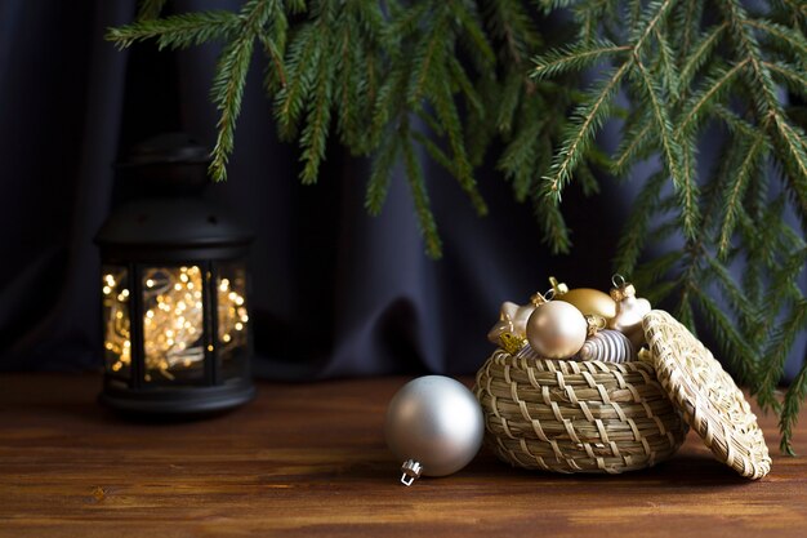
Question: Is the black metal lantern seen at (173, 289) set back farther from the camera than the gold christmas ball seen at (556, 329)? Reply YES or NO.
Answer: YES

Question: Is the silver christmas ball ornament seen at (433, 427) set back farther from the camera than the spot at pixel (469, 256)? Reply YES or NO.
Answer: NO

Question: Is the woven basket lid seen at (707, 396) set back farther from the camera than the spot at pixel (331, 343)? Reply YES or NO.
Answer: NO

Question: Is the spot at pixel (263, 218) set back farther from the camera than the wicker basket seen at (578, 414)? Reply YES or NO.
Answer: YES

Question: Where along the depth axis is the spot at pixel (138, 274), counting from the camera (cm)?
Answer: Maybe 115.8 centimeters.

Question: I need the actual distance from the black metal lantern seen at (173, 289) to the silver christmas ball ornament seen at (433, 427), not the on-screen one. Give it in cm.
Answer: Somewhere around 29.3 centimeters.

